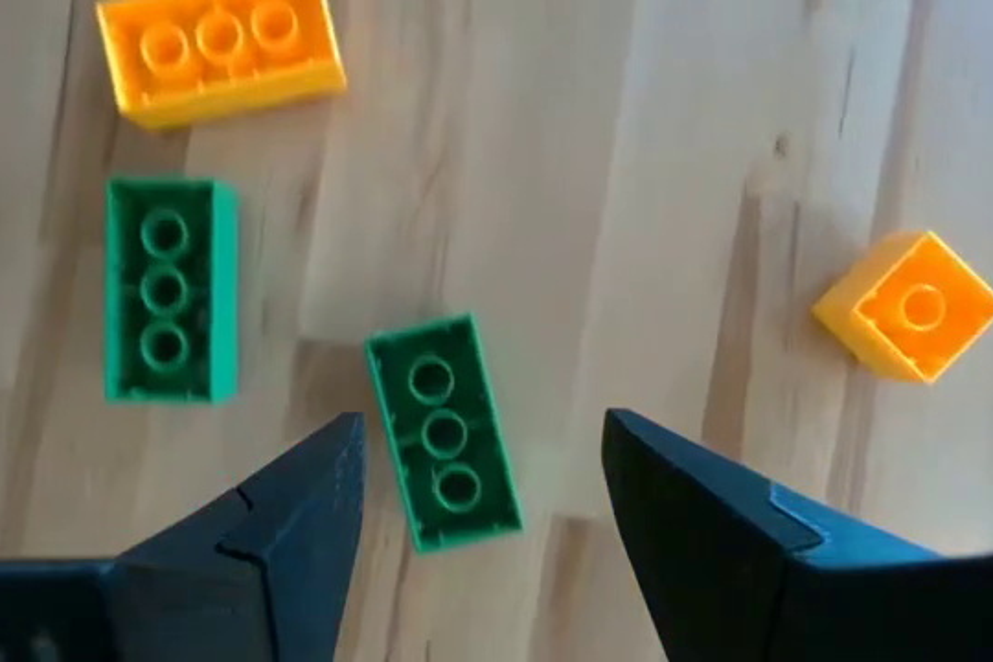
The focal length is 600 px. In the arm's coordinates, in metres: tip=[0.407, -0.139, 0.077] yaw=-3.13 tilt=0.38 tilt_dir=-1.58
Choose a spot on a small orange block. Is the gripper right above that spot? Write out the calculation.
Small orange block: at (911, 306)
Where the gripper would land: (469, 402)
Error right in the picture ≈ 0.128 m
Error up in the picture ≈ 0.028 m
Picture right, in the arm's axes = (cos(yaw), sin(yaw)) = (cos(-3.13), sin(-3.13)) = (-1.000, -0.012)
Picture up, in the arm's axes = (-sin(yaw), cos(yaw)) = (0.012, -1.000)
Move = error right × picture right + error up × picture up = 0.128 × (-1.000, -0.012) + 0.028 × (0.012, -1.000) = (-0.128, -0.030) m
Goal = tip + move = (0.407, -0.139) + (-0.128, -0.030) = (0.279, -0.169) m
Distance to move = √((-0.128)² + (-0.030)²) = 0.131 m
Lined up (within 0.02 m)? 0.131 ≥ 0.02, so no
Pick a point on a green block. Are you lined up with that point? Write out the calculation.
Green block: at (429, 370)
Where the gripper would land: (469, 402)
Error right in the picture ≈ -0.011 m
Error up in the picture ≈ 0.009 m
Picture right, in the arm's axes = (cos(yaw), sin(yaw)) = (cos(-3.13), sin(-3.13)) = (-1.000, -0.012)
Picture up, in the arm's axes = (-sin(yaw), cos(yaw)) = (0.012, -1.000)
Move = error right × picture right + error up × picture up = -0.011 × (-1.000, -0.012) + 0.009 × (0.012, -1.000) = (0.011, -0.009) m
Goal = tip + move = (0.407, -0.139) + (0.011, -0.009) = (0.418, -0.148) m
Distance to move = √(0.011² + (-0.009)²) = 0.014 m
Lined up (within 0.02 m)? 0.014 < 0.02, so yes
